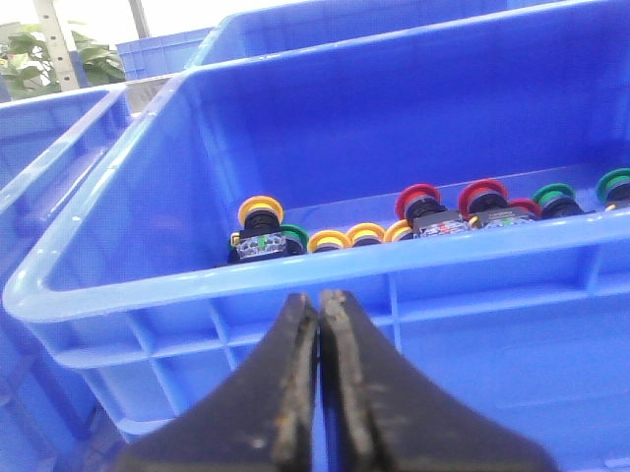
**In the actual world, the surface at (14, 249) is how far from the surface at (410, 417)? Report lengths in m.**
0.262 metres

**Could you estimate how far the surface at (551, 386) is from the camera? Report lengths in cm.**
20.0 centimetres

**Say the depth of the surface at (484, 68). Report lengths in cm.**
43.2 centimetres

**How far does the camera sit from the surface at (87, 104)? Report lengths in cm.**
43.8 centimetres

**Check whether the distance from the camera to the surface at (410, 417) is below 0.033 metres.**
No

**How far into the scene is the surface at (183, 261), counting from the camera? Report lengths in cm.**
33.9 centimetres

